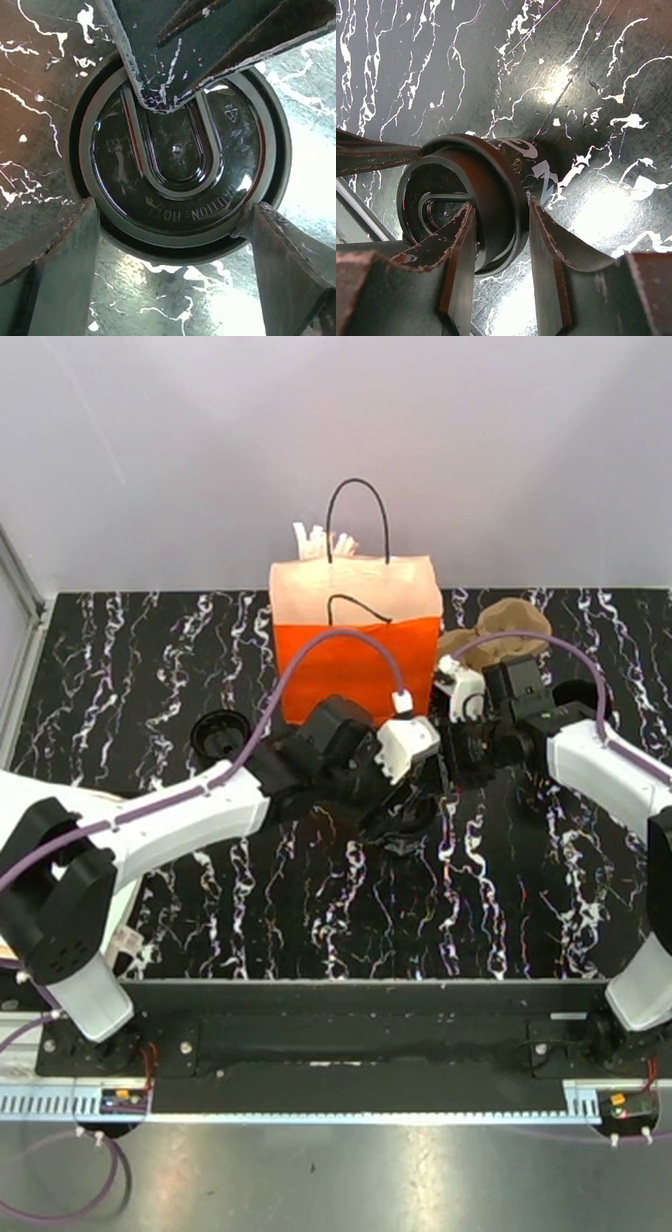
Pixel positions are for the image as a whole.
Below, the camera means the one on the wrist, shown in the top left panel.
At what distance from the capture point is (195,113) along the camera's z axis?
0.147 m

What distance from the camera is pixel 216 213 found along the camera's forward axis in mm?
148

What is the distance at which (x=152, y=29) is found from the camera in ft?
0.363

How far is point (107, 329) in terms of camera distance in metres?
0.259

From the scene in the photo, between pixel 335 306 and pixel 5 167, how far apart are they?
0.741 feet

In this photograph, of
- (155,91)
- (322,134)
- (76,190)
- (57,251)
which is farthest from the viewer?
(322,134)

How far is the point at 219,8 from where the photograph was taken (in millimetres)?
96

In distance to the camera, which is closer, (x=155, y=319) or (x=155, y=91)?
(x=155, y=91)

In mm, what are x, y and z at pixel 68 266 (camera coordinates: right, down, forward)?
(-25, 24, 101)

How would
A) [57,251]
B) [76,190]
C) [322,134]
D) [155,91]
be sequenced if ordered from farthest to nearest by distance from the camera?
[322,134], [76,190], [155,91], [57,251]

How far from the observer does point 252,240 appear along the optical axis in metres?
0.146

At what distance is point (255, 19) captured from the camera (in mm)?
109

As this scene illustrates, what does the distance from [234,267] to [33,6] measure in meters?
0.204

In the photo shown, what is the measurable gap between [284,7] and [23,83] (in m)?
0.189

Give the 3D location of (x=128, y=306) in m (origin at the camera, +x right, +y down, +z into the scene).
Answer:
(-0.025, 0.088, 0.258)

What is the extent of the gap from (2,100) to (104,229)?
14.0 centimetres

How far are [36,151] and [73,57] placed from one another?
63mm

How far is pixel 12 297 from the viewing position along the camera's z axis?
0.223 ft

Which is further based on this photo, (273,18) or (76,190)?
(76,190)

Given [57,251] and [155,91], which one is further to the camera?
[155,91]

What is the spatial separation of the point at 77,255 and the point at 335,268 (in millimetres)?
65

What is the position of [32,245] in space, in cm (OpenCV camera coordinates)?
(-3.3, 1.9, 9.8)

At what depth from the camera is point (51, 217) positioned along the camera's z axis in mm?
254
